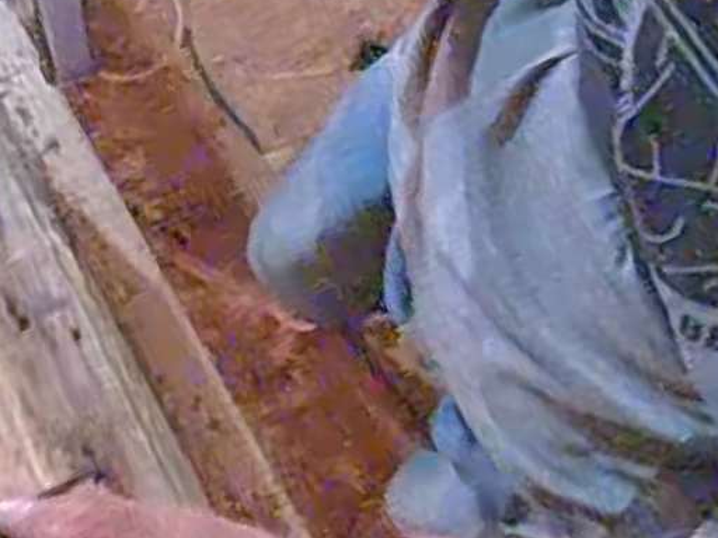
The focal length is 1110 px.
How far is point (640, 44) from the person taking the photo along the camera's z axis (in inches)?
13.76

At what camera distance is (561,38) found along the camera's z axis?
1.401 feet

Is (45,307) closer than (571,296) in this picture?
No

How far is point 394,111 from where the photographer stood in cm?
55.5

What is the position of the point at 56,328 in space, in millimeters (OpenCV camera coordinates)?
(-133, 27, 479)

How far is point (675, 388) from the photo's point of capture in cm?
41.9

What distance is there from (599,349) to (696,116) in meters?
0.117

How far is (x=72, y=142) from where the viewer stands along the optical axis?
25.57 inches

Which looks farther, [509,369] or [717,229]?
[509,369]

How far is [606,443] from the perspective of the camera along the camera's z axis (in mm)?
456

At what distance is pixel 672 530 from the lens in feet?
1.473

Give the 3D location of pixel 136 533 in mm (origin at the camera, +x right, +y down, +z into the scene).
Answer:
(-67, 79, 335)

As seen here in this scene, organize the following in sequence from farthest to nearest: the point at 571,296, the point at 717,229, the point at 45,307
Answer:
the point at 45,307 → the point at 571,296 → the point at 717,229

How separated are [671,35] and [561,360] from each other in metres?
0.153

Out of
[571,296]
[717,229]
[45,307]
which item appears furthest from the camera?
[45,307]

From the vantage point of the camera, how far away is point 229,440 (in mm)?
621

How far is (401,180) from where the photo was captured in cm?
54.1

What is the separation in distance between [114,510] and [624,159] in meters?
0.194

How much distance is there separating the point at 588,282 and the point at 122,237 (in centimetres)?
30.8

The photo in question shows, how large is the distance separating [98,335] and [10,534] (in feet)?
0.523

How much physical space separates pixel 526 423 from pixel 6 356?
22.3 centimetres

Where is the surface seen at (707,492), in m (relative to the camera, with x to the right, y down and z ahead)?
(0.121, 0.077, 0.424)
